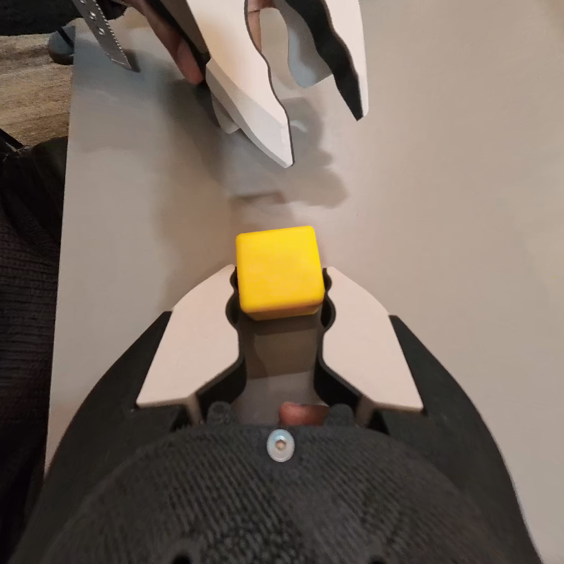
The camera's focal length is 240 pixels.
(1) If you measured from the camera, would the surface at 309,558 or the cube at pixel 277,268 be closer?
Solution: the surface at 309,558
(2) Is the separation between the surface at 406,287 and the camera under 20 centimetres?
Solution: yes
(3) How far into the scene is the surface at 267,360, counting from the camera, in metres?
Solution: 0.145 metres
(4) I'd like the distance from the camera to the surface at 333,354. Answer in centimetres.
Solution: 7.6 centimetres
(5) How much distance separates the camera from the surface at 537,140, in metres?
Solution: 0.177 metres
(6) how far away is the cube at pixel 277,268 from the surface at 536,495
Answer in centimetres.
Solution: 17.6 centimetres
